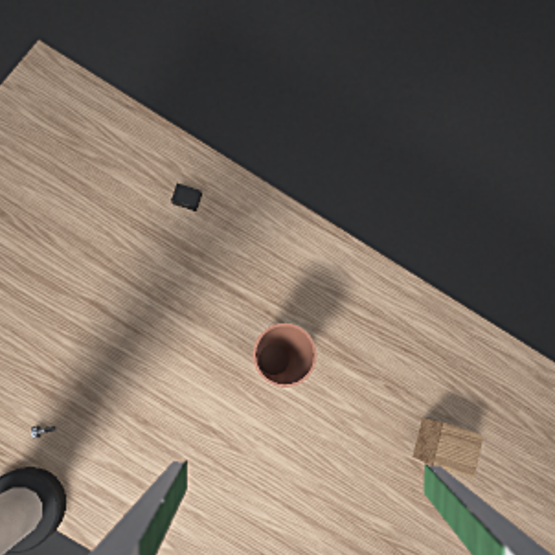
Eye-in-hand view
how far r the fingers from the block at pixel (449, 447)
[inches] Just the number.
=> 16.1
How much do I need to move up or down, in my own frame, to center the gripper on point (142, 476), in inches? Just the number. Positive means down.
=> +6.4
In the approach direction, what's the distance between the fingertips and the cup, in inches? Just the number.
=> 15.1
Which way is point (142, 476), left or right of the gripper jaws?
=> left
